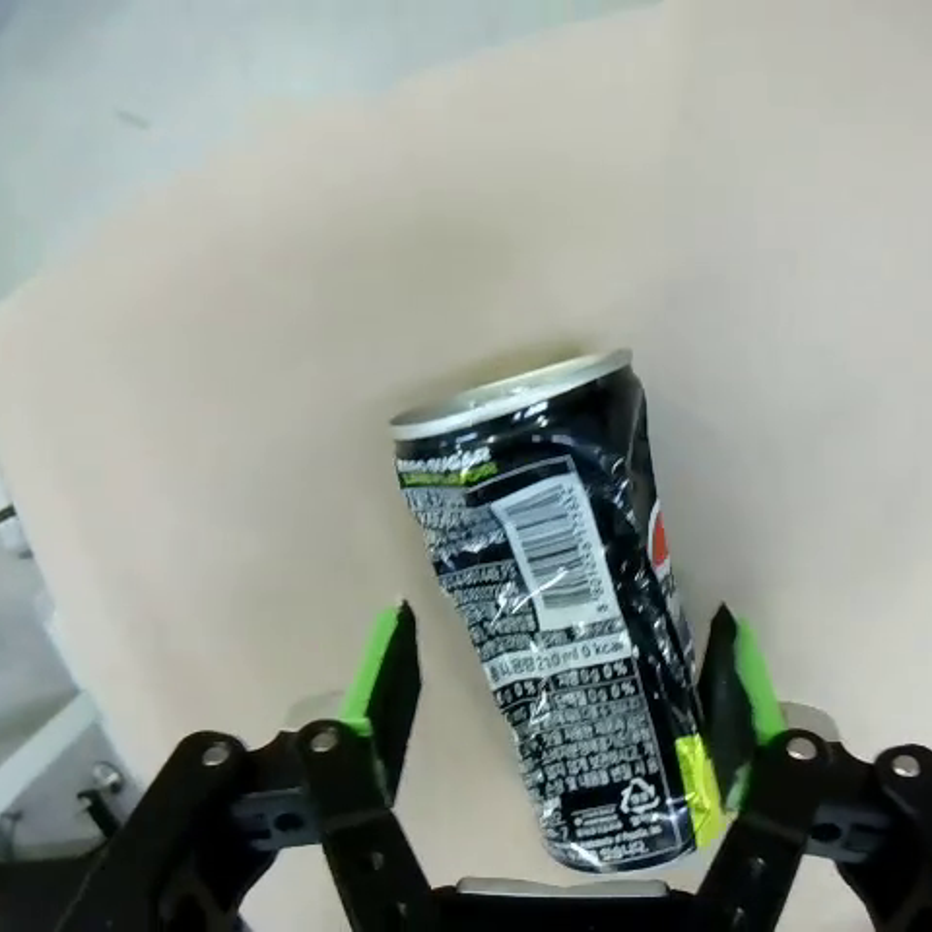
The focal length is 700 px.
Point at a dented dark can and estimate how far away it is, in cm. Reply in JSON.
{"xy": [529, 476], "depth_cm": 12.8}
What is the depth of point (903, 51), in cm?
13.9
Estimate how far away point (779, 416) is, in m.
0.165
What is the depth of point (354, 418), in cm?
17.5
